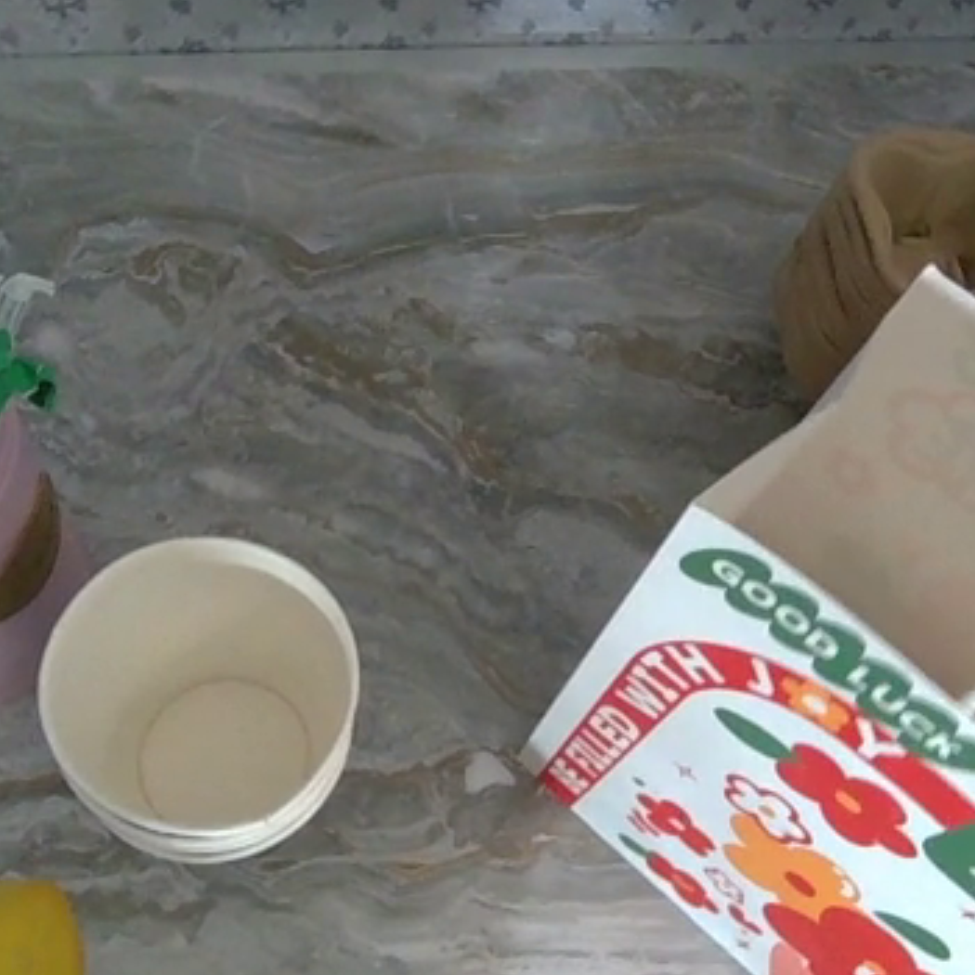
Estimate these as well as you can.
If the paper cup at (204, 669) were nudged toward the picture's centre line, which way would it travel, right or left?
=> right
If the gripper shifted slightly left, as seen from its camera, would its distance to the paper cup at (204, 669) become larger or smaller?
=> smaller
